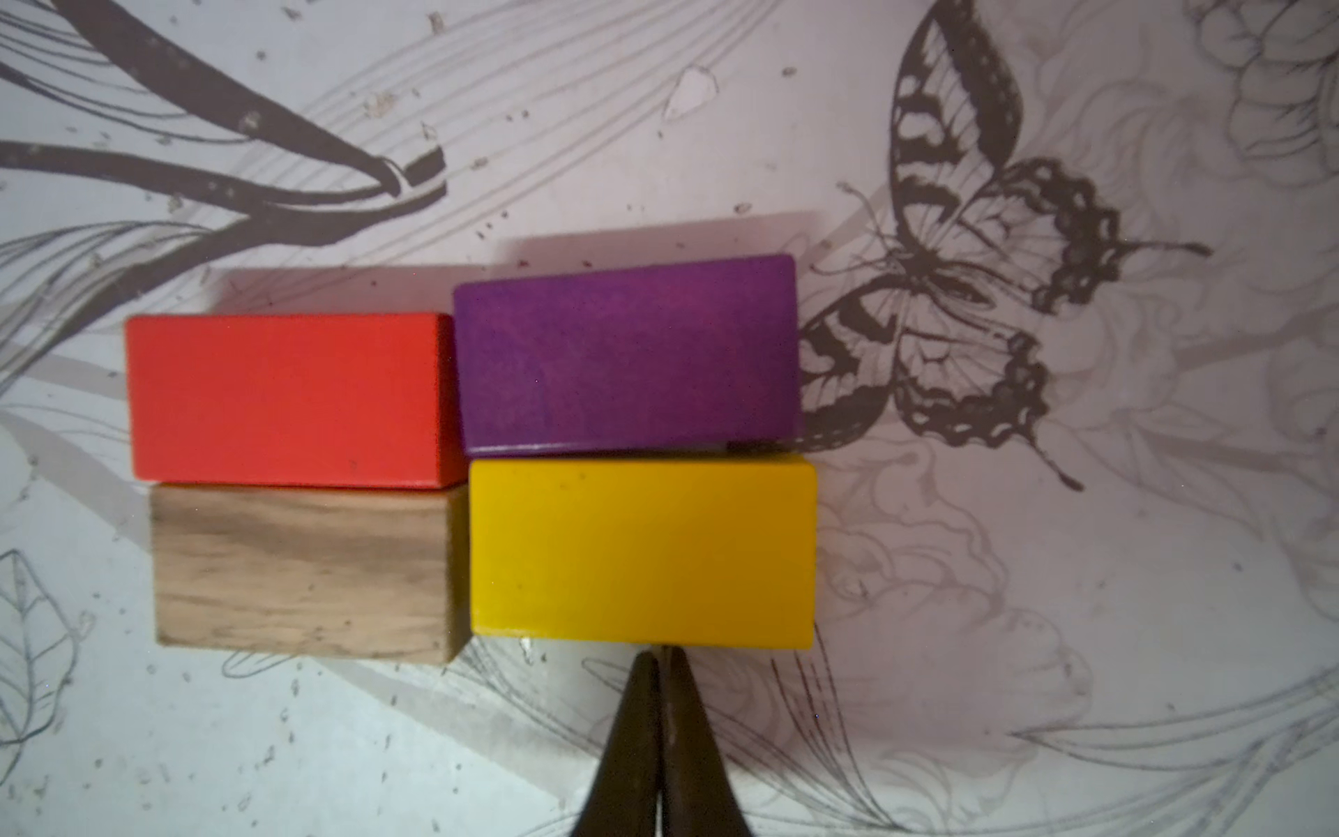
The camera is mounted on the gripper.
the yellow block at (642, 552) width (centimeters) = 3.0
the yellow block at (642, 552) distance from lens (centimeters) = 8.1
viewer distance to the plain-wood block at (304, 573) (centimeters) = 8.8
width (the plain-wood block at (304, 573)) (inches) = 1.2
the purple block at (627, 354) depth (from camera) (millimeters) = 81
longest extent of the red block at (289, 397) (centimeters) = 6.3
